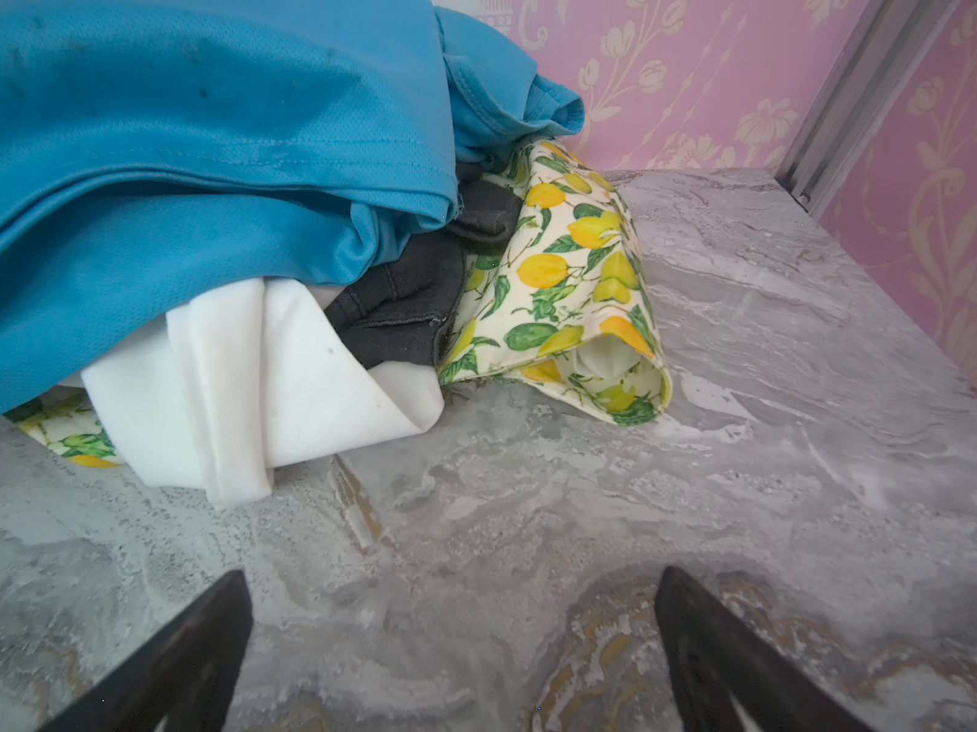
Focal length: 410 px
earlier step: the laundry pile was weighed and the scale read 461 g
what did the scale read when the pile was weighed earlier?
461 g
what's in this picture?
a pile of blue, white, dark grey and lemon-print fabric sits on a grey marbled surface, with two dark gripper fingers at the bottom edge.
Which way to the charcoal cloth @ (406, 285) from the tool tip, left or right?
left
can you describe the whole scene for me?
a heap of crumpled cloth, including bright blue, white, dark grey and a lemon-patterned piece, lies on a grey surface with a marble-like pattern. behind it is a pink wall with pale floral designs and a grey strip running up it. two blurry dark gripper tips poke in from the bottom.
